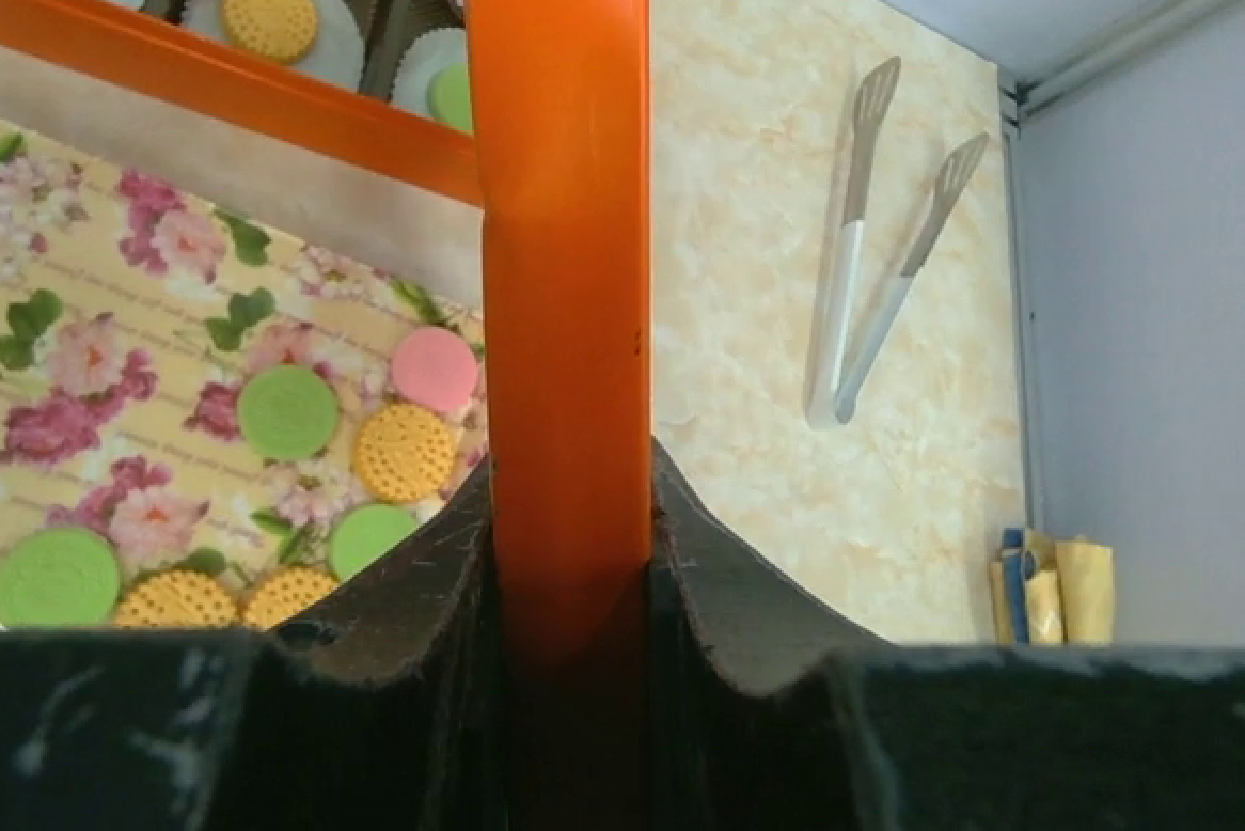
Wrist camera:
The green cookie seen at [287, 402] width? 44 millimetres.
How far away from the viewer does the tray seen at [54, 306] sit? 393 millimetres.
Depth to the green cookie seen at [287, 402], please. 422 millimetres.
